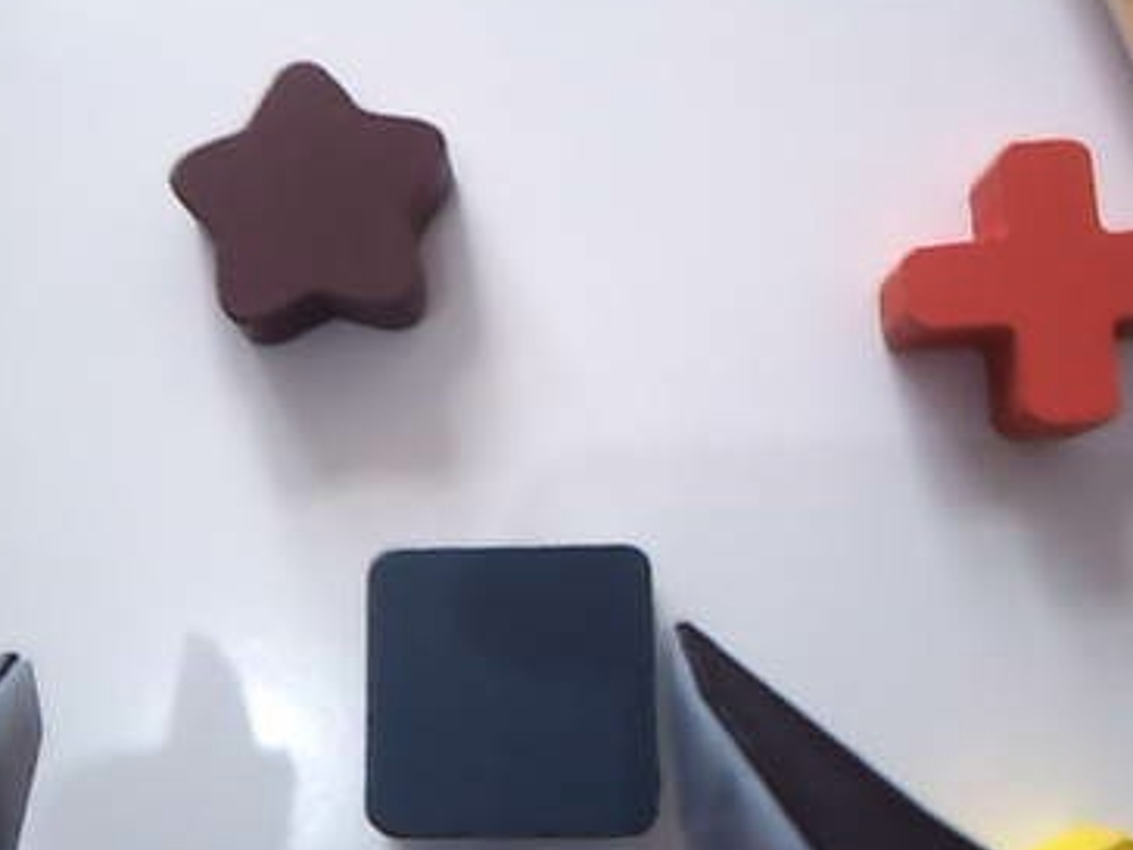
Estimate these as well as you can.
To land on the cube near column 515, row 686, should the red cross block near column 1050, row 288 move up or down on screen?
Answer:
Down
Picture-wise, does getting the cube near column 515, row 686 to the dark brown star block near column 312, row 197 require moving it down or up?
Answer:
Up
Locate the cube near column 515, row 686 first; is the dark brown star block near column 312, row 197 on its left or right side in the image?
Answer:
Left
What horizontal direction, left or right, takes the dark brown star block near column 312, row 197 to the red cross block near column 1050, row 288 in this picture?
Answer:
Right
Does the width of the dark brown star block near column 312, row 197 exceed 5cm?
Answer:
Nope
